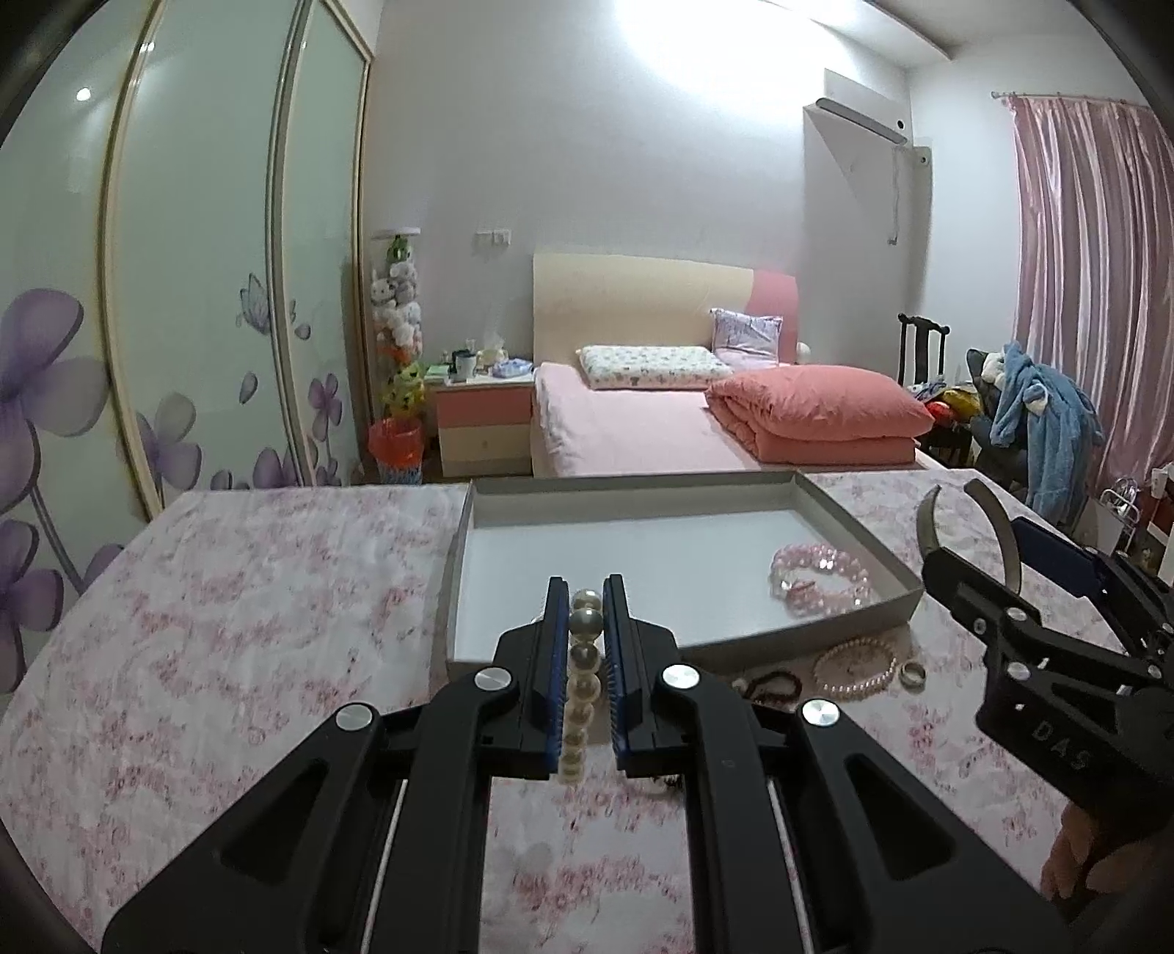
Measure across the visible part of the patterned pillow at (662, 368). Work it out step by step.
Actual size ≈ 66.0 cm
Edge pixels: (582, 368), (729, 368)
Size in the image = 729 − 582 = 147 px
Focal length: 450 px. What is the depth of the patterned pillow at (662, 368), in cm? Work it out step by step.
Distance from the camera = focal length × actual size / size in the image = 450 × 66.0 / 147 = 202.0 cm
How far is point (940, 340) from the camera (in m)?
2.106
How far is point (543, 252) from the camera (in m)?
2.039
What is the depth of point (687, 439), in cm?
142.1
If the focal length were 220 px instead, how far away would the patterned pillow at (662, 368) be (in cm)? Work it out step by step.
Distance from the camera = focal length × actual size / size in the image = 220 × 66.0 / 147 = 98.8 cm
